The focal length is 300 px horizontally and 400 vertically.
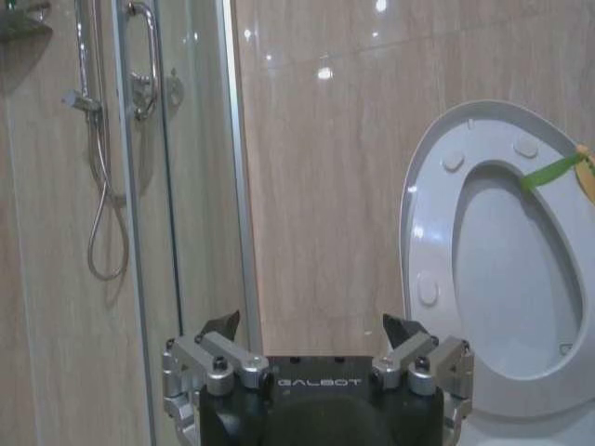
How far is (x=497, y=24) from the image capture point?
832 millimetres

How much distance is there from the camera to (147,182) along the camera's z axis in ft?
1.739

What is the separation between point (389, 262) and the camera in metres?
0.883

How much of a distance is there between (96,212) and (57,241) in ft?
0.581

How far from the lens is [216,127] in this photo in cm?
83.5

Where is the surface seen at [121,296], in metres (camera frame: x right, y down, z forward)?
(-0.605, 0.179, 1.015)

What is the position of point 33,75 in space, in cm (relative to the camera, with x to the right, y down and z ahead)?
(-93.5, -39.6, 105.2)

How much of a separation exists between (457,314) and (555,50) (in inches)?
27.19

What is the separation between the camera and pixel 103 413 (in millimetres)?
1032

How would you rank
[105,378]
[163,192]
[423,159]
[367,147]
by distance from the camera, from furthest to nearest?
[105,378], [367,147], [423,159], [163,192]

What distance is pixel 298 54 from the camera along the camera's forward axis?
0.936m

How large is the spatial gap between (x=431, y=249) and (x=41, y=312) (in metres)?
1.287

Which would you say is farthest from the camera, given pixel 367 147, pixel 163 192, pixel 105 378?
pixel 105 378

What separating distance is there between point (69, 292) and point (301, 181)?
86.4 cm

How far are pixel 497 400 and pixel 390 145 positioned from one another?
0.564m

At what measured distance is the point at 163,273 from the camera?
1.729 ft

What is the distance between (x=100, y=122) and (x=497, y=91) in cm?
122.3

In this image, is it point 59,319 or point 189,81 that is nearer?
point 189,81

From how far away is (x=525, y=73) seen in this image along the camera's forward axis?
2.712 feet

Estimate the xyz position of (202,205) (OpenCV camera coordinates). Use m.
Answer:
(-0.227, -0.036, 0.700)

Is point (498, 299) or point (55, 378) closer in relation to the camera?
point (498, 299)

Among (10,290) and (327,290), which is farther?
(10,290)

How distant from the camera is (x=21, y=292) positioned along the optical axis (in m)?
1.074
